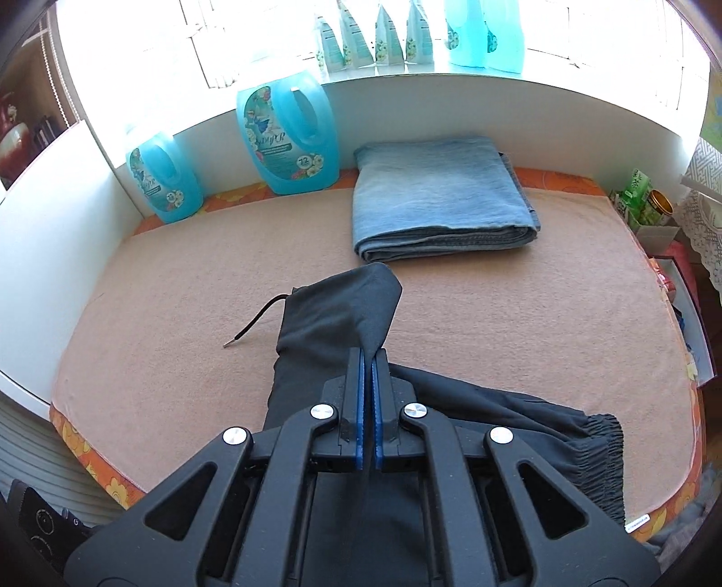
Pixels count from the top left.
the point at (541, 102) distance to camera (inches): 13.3
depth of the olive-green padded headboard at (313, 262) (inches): Not in view.
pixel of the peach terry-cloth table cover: (518, 316)
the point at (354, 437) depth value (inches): 2.8
